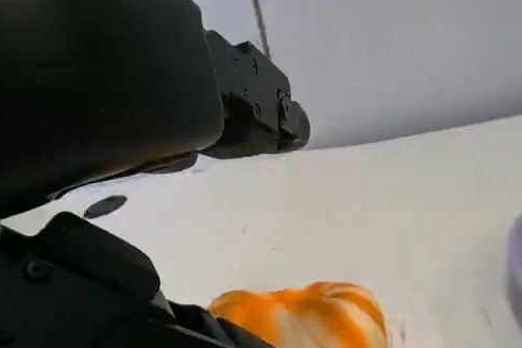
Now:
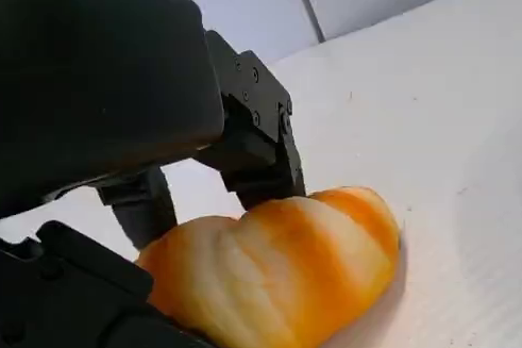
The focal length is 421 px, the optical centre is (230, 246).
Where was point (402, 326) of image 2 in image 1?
out of view
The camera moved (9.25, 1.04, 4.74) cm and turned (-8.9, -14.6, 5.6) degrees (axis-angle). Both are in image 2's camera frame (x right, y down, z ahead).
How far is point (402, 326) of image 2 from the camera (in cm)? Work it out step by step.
Same point in image 1: out of view, so can't triangulate
Estimated depth: about 13.6 cm
